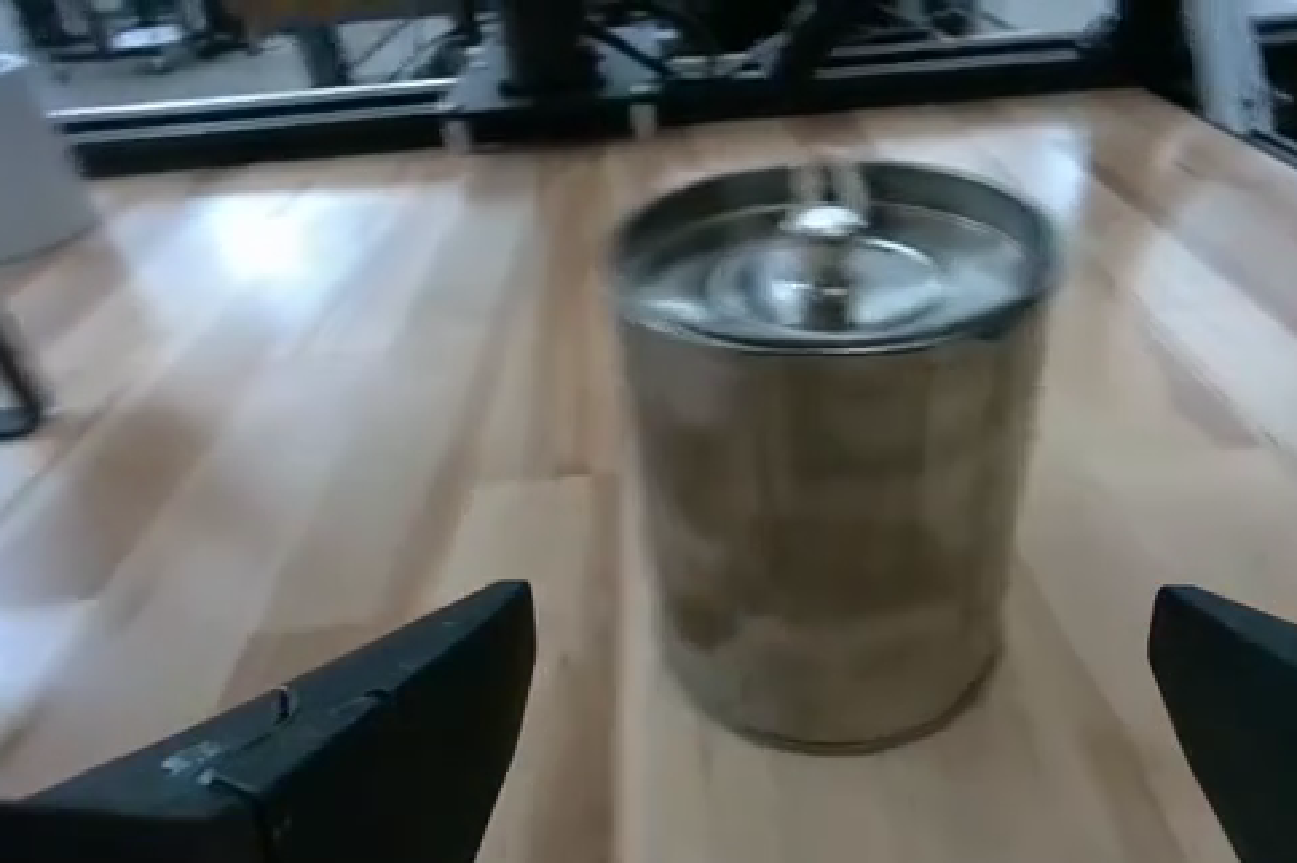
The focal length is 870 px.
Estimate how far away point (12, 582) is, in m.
0.22
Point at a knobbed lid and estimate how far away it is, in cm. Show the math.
Location: (832, 255)
Edge pixels: (617, 255), (1051, 255)
Size in pixels = 1051 - 617 = 434 px
Real size: about 6.9 cm
Depth = focal length * real size / size in pixels = 870 * 6.9 / 434 = 13.8 cm
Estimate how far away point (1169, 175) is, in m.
0.41
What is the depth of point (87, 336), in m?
0.33
